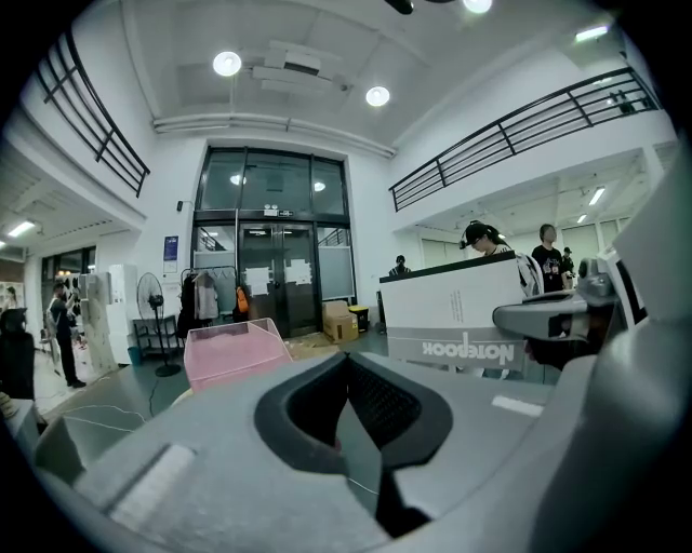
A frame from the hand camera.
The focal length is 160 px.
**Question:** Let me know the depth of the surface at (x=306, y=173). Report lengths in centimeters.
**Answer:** 365.4 cm.

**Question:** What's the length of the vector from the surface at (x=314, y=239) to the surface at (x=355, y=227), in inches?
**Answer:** 39.7 in.

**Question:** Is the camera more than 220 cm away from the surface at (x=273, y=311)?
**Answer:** Yes.

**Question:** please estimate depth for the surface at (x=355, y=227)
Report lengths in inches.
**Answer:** 148.0 in.

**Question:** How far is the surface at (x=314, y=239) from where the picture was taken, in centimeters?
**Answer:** 356.6 cm.

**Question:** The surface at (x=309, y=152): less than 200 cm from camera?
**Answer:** No.

